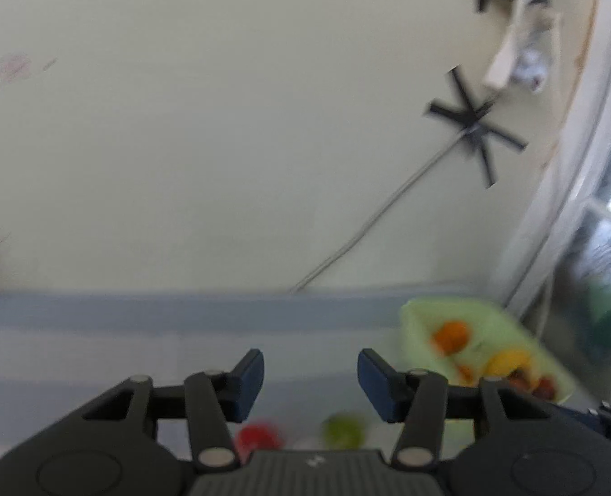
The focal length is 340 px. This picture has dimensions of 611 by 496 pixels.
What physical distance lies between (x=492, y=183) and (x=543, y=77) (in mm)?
192

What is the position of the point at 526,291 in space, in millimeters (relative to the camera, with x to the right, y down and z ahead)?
(433, 77, 553)

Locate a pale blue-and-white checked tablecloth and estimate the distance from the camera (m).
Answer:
[81,329], 0.241 m

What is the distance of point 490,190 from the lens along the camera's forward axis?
451 millimetres

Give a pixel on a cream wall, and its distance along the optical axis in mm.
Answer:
(216,149), 274 mm

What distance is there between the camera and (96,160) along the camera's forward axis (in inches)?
9.11

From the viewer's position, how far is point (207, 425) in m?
0.068

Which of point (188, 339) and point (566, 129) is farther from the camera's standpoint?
point (566, 129)

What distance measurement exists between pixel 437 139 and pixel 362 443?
12.95 inches

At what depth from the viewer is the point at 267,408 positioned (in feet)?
0.754

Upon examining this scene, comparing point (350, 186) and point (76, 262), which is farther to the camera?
point (350, 186)

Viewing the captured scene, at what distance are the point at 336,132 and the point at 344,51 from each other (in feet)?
0.266

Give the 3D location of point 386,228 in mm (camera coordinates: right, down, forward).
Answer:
(99, -25, 403)

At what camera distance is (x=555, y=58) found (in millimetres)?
359

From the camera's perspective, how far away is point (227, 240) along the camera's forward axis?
326 mm

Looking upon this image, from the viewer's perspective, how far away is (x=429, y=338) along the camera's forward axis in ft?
1.109

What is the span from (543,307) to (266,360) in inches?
22.02

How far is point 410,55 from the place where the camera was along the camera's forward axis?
29.0 centimetres

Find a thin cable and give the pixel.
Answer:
[374,219]

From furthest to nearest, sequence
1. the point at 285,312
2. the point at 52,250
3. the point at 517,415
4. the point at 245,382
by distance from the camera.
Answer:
the point at 285,312, the point at 52,250, the point at 245,382, the point at 517,415
